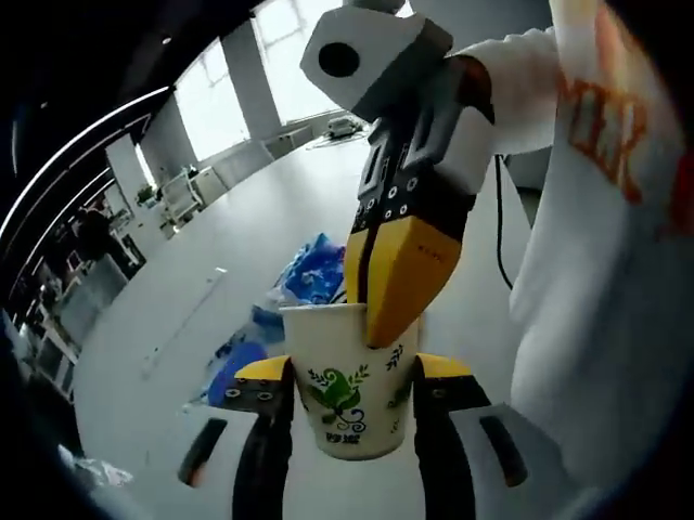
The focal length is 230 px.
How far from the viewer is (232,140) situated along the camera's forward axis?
9.252 feet

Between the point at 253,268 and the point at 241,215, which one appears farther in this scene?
the point at 241,215

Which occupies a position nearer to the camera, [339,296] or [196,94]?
[339,296]

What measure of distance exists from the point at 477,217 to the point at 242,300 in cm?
45.1

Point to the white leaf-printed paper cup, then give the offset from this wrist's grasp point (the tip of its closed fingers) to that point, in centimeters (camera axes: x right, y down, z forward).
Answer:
(345, 374), offset (-0.1, -0.4, -4.2)

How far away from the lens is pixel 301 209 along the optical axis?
1.885 feet

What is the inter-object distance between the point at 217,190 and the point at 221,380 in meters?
3.42

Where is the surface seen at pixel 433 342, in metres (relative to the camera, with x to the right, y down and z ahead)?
(0.088, 0.095, 0.230)

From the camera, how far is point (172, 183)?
222.3 centimetres

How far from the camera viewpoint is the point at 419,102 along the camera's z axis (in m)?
0.09

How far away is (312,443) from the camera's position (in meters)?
0.17

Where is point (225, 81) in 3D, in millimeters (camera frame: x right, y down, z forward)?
(-1833, -2496, 2138)

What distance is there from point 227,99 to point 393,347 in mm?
3723

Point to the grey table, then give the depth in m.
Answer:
(206,293), 0.395 m

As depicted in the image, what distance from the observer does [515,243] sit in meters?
0.31

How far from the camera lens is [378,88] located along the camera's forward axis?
97 mm

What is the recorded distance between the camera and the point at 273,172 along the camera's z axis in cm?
100.0

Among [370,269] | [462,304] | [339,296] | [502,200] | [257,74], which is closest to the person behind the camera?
[370,269]

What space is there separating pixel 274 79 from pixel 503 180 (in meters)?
2.75
